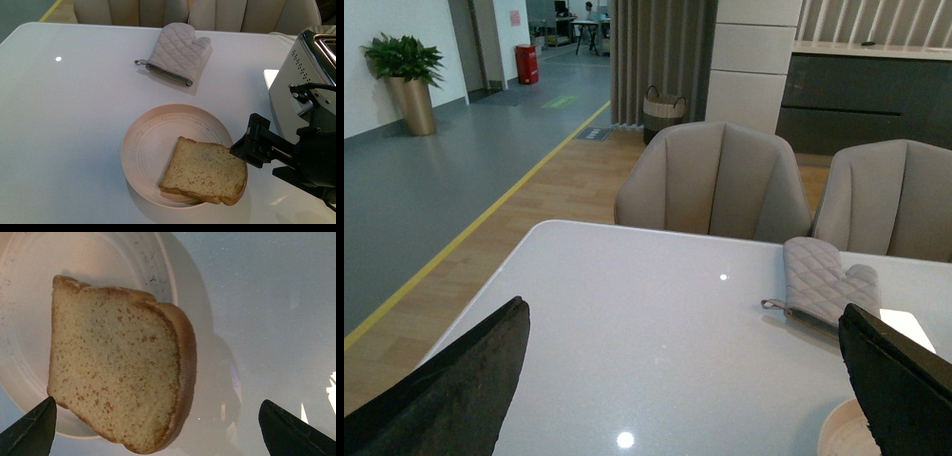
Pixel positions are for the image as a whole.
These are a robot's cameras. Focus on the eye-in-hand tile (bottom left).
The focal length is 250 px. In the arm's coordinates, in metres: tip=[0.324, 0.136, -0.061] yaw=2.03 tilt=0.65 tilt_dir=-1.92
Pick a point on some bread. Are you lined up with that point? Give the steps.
Bread: pixel (114, 368)
Where the gripper would land, going straight down: (188, 387)
Offset right in the image ~ -0.056 m
Offset up in the image ~ 0.004 m
Image right, in the arm's axes = (cos(yaw), sin(yaw)) = (cos(2.03), sin(2.03)) = (-0.443, 0.896)
Image up, in the arm's axes = (-sin(yaw), cos(yaw)) = (-0.896, -0.443)
Move = offset right * image right + offset up * image up = -0.056 * (-0.443, 0.896) + 0.004 * (-0.896, -0.443) = (0.021, -0.052) m
New position = tip + move = (0.324, 0.136) + (0.021, -0.052) = (0.345, 0.084) m
Length of the move = sqrt(0.021**2 + (-0.052)**2) = 0.056 m
Lined up (within 0.02 m)? 0.056 >= 0.02, so no
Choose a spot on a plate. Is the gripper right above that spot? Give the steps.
Plate: pixel (19, 294)
Where the gripper would land, going straight down: (188, 387)
Offset right in the image ~ -0.198 m
Offset up in the image ~ 0.070 m
Image right, in the arm's axes = (cos(yaw), sin(yaw)) = (cos(2.03), sin(2.03)) = (-0.443, 0.896)
Image up, in the arm's axes = (-sin(yaw), cos(yaw)) = (-0.896, -0.443)
Move = offset right * image right + offset up * image up = -0.198 * (-0.443, 0.896) + 0.070 * (-0.896, -0.443) = (0.025, -0.208) m
New position = tip + move = (0.324, 0.136) + (0.025, -0.208) = (0.349, -0.072) m
Length of the move = sqrt(0.025**2 + (-0.208)**2) = 0.209 m
Lined up (within 0.02 m)? 0.209 >= 0.02, so no
